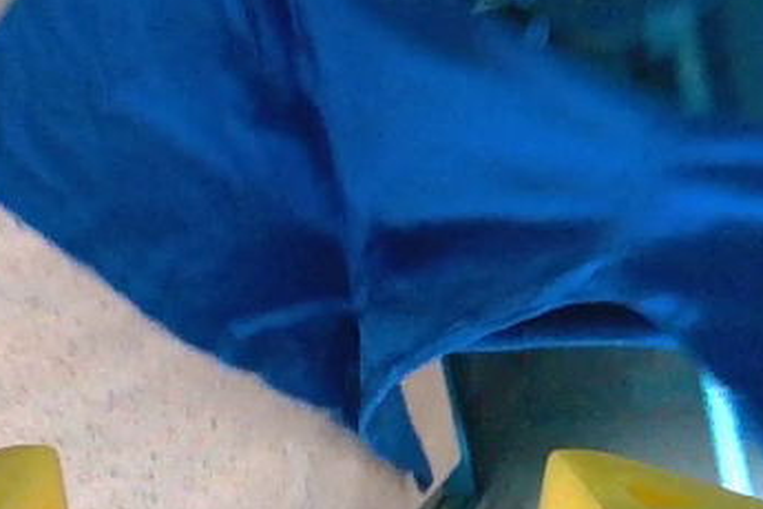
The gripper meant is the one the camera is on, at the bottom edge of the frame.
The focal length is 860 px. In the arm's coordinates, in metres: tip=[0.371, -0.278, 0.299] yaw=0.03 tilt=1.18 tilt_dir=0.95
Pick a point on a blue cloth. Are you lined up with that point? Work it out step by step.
Blue cloth: pixel (551, 198)
Going straight down, the gripper lands: left of the image
Offset right in the image ≈ 0.310 m
Offset up in the image ≈ 0.133 m
Image right, in the arm's axes = (cos(yaw), sin(yaw)) = (cos(0.03), sin(0.03)) = (1.000, 0.030)
Image up, in the arm's axes = (-sin(yaw), cos(yaw)) = (-0.030, 1.000)
Move = offset right * image right + offset up * image up = 0.310 * (1.000, 0.030) + 0.133 * (-0.030, 1.000) = (0.306, 0.142) m
Target = tip + move = (0.371, -0.278) + (0.306, 0.142) = (0.677, -0.136) m
Distance to move = sqrt(0.306^2 + 0.142^2) = 0.337 m
Lined up (within 0.02 m)? 0.337 >= 0.02, so no
